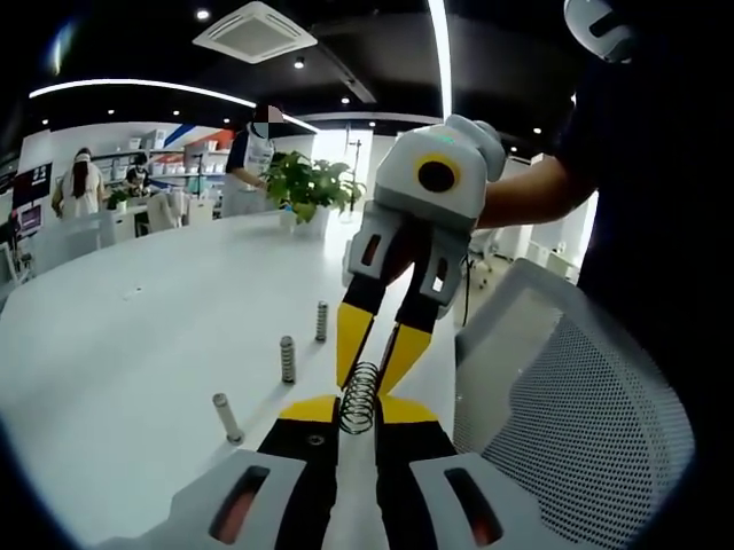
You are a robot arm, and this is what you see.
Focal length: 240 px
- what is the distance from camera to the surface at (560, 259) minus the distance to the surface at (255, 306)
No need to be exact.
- 87 in
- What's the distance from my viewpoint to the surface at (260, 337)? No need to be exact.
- 12 in
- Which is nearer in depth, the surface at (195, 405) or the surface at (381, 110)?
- The surface at (195, 405)
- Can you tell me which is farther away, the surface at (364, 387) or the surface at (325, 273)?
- The surface at (325, 273)
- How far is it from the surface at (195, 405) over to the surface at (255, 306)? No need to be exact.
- 9 in
